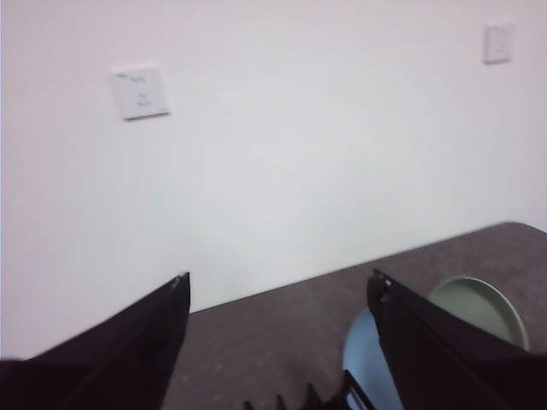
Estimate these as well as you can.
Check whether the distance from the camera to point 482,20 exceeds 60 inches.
Nope.
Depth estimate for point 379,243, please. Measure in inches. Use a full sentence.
Point 379,243 has a depth from the camera of 41.6 inches.
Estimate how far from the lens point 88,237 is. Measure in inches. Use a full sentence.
Point 88,237 lies at roughly 31.9 inches from the camera.
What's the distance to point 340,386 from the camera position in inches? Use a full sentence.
The camera sees point 340,386 at a depth of 27.3 inches.
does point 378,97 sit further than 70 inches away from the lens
Nope.
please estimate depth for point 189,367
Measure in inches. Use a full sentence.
From where the picture was taken, point 189,367 is about 30.4 inches away.
